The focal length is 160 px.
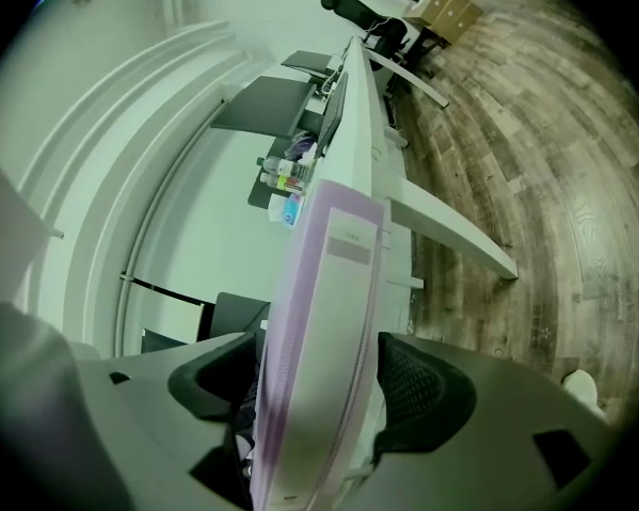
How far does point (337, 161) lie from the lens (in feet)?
0.713

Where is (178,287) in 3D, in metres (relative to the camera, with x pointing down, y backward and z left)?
(0.187, -0.739, 0.808)

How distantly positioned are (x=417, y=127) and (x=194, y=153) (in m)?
1.781

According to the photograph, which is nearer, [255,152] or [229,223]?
[229,223]

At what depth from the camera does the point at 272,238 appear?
947 mm

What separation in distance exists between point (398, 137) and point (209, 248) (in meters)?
1.606

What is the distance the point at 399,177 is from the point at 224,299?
0.669m

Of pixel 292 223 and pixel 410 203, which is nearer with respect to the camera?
pixel 410 203

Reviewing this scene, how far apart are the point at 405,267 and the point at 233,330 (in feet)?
3.334

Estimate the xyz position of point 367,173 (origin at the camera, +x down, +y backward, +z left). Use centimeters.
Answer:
(-8.2, -14.8, -4.8)

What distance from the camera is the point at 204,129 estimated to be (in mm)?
971

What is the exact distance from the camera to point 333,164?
0.799 feet

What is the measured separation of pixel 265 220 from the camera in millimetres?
957

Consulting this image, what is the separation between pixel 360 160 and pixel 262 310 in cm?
61.1

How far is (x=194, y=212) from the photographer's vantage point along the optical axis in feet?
2.770

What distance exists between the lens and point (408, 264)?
988mm

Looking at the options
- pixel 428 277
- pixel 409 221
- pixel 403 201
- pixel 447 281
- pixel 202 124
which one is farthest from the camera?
pixel 202 124

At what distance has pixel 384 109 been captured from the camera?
132.5 centimetres

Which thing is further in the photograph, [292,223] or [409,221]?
[292,223]

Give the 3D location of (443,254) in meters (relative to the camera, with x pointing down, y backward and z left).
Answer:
(-0.005, -0.785, -0.696)

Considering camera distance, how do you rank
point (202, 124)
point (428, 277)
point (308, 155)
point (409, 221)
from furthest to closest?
1. point (202, 124)
2. point (428, 277)
3. point (308, 155)
4. point (409, 221)

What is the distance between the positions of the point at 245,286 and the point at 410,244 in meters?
1.076

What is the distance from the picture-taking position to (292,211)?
624mm
